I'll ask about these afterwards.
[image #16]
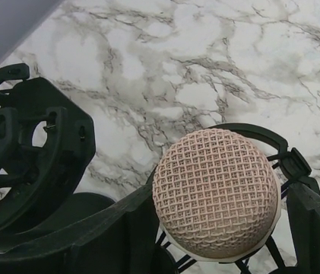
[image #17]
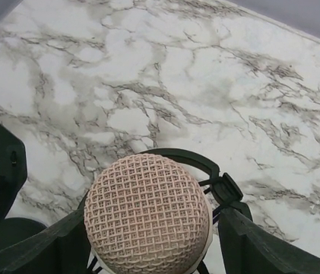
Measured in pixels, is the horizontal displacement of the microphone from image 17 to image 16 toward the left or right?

right

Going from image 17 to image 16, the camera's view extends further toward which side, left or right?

left

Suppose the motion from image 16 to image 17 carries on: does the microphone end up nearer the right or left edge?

left

